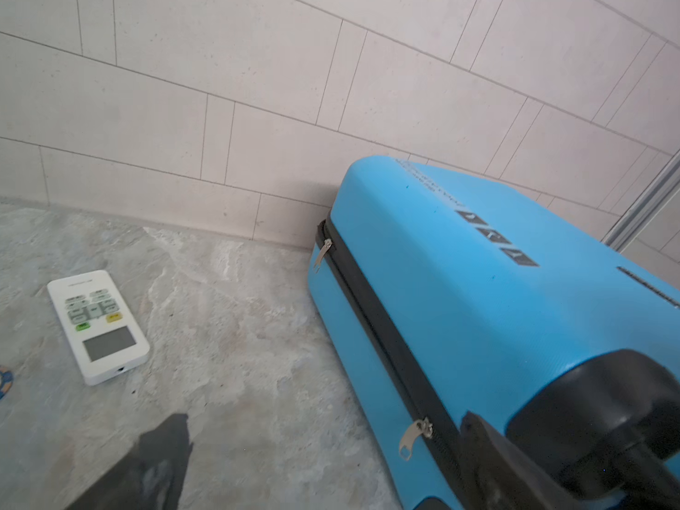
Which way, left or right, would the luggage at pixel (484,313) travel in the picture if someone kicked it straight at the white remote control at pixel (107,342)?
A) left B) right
A)
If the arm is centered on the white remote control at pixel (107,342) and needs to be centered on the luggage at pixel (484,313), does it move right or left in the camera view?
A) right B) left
A)
